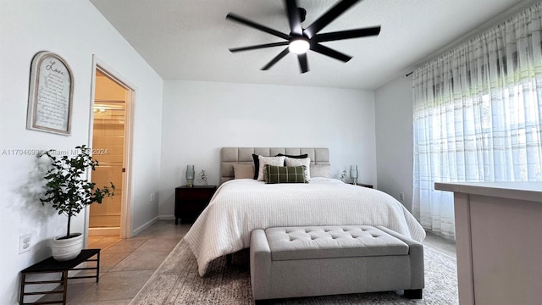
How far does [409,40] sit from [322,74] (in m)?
1.42

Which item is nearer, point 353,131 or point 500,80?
point 500,80

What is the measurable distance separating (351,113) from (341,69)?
47.7 inches

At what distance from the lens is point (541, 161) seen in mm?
2043

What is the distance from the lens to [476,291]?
647 millimetres

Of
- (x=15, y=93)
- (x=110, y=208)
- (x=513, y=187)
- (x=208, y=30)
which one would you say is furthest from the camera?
(x=110, y=208)

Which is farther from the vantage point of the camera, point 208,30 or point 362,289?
point 208,30

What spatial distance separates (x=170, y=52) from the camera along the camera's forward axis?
3188 millimetres

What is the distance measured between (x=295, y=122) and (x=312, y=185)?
2083 mm

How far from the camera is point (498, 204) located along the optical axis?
1.94ft

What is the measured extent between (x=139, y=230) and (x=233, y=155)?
6.14 ft

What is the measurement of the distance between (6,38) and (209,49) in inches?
78.0

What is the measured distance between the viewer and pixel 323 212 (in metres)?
2.11

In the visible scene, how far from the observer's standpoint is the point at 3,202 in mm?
1450

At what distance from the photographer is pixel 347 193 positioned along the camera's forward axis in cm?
225

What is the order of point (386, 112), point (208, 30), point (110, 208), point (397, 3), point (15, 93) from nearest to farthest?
1. point (15, 93)
2. point (397, 3)
3. point (208, 30)
4. point (110, 208)
5. point (386, 112)

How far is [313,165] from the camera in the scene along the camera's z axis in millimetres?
4176

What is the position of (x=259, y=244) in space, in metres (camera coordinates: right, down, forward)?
(-0.08, 0.66, 1.63)

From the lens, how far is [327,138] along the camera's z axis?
4.63 meters

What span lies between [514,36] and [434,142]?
142 cm

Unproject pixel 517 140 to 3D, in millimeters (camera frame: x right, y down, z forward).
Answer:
(2418, -120, 2225)

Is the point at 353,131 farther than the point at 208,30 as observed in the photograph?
Yes

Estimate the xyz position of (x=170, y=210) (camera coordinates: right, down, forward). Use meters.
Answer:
(-1.83, 1.06, 4.14)
